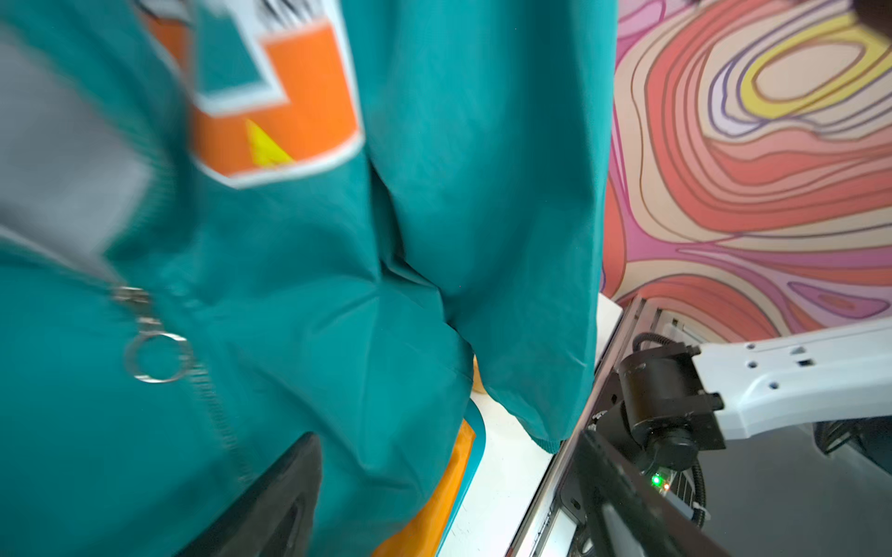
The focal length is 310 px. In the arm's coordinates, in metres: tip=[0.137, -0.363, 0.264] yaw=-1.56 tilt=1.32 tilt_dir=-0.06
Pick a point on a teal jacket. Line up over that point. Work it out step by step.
Teal jacket: at (332, 184)
Where the gripper would land: (394, 533)
Gap right in the image ≈ -0.050 m
Gap up in the image ≈ 0.056 m
Image right, in the arm's axes = (cos(yaw), sin(yaw)) = (cos(-1.56), sin(-1.56)) = (0.011, -1.000)
Image up, in the arm's axes = (-sin(yaw), cos(yaw)) = (1.000, 0.011)
Move = gap right × image right + gap up × image up = -0.050 × (0.011, -1.000) + 0.056 × (1.000, 0.011) = (0.055, 0.051) m
Target = tip + move = (0.137, -0.363) + (0.055, 0.051) = (0.192, -0.312) m
Distance to move = √(0.055² + 0.051²) = 0.075 m
Lined up before moving (within 0.02 m)? 0.075 ≥ 0.02, so no
